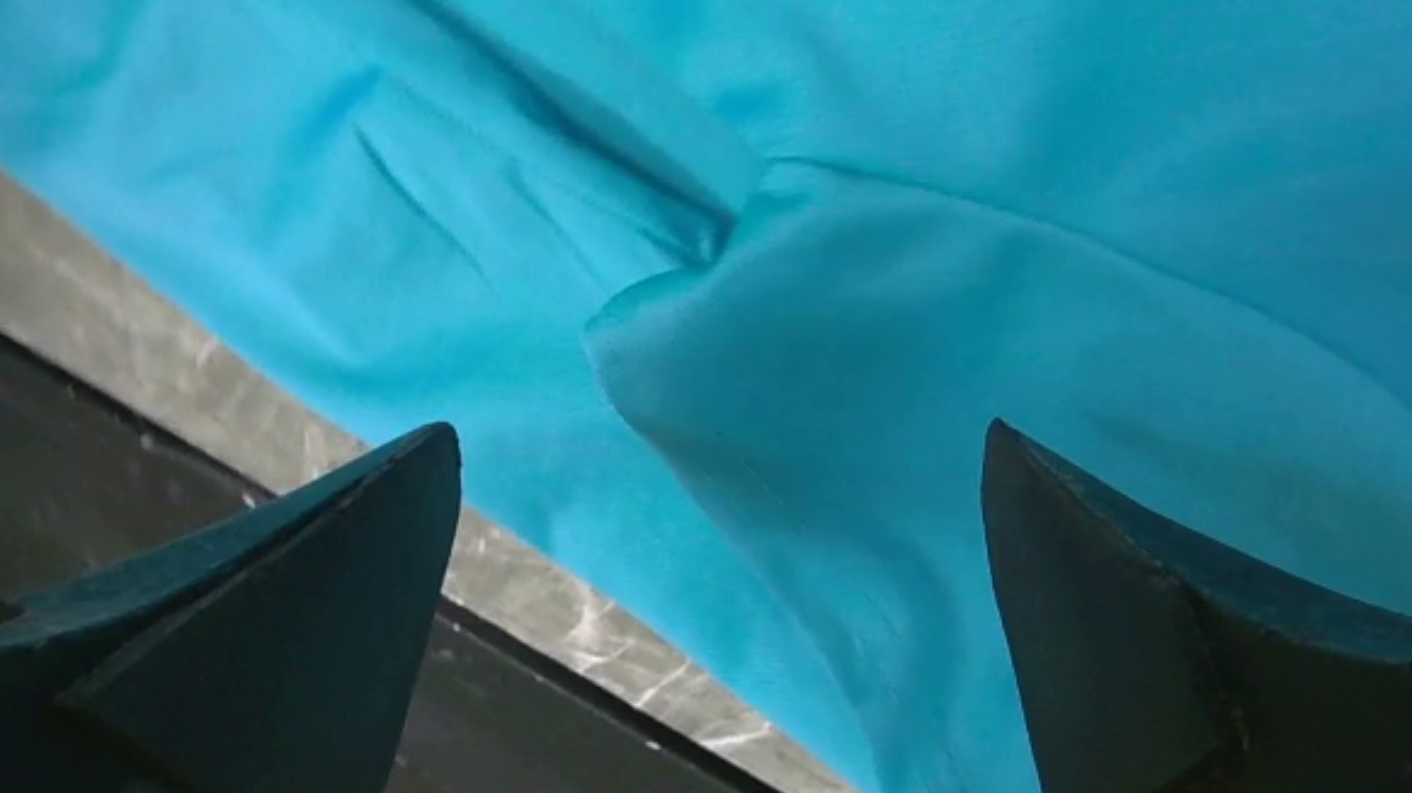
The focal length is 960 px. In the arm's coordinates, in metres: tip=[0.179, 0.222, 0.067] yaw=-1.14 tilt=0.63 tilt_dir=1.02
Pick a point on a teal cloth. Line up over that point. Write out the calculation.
Teal cloth: at (721, 129)
Going straight down, the gripper lands at: (797, 363)
Offset right in the picture ≈ -0.022 m
Offset up in the picture ≈ 0.041 m
Picture right, in the arm's axes = (cos(yaw), sin(yaw)) = (cos(-1.14), sin(-1.14)) = (0.418, -0.909)
Picture up, in the arm's axes = (-sin(yaw), cos(yaw)) = (0.909, 0.418)
Move = offset right × picture right + offset up × picture up = -0.022 × (0.418, -0.909) + 0.041 × (0.909, 0.418) = (0.028, 0.037) m
Target = tip + move = (0.179, 0.222) + (0.028, 0.037) = (0.207, 0.259) m
Distance to move = √(0.028² + 0.037²) = 0.046 m
Lined up to begin with (within 0.02 m)? 0.046 ≥ 0.02, so no
